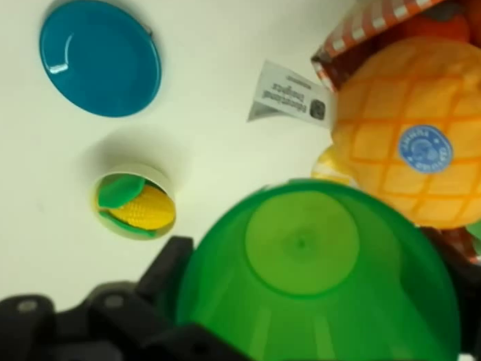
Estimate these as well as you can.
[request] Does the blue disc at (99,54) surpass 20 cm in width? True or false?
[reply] False
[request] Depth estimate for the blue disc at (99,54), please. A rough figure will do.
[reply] Around 40 cm
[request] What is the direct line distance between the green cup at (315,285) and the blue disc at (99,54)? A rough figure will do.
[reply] Around 28 cm
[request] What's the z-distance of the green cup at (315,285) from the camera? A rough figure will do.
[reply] Around 18 cm
